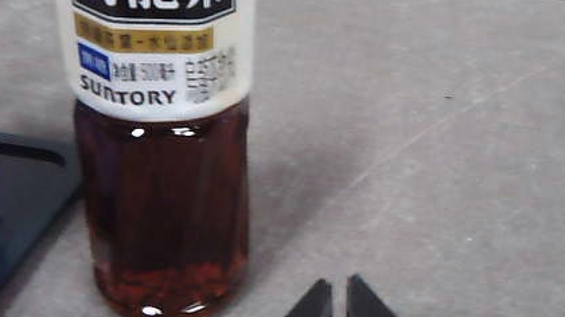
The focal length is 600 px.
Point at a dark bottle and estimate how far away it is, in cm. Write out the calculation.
Pixel: (158, 89)
Opposite edges: (69, 79), (252, 79)
Size in pixels = 252 - 69 = 183 px
True size ≈ 5.9 cm
Depth = focal length × true size / size in pixels = 600 × 5.9 / 183 = 19.3 cm
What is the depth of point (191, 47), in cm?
18.4
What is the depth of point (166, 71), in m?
0.19
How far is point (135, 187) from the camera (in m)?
0.21
